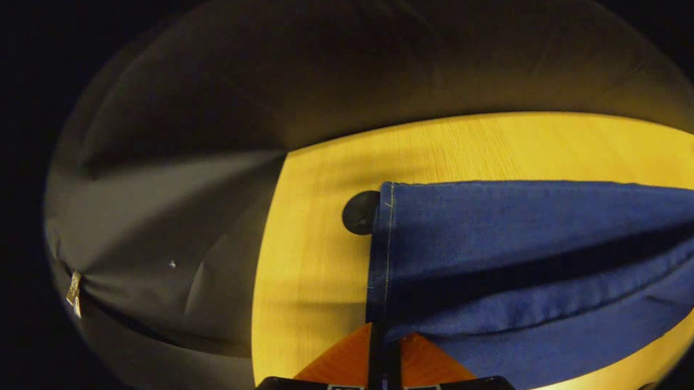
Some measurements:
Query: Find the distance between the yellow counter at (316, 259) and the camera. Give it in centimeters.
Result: 31.6 cm
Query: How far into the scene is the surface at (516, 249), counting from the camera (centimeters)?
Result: 20.1 cm
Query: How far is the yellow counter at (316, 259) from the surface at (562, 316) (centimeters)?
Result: 33.2 cm
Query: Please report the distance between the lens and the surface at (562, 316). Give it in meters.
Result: 0.129 m
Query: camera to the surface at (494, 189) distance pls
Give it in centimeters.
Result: 24.9 cm
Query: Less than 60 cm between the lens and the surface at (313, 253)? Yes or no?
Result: Yes
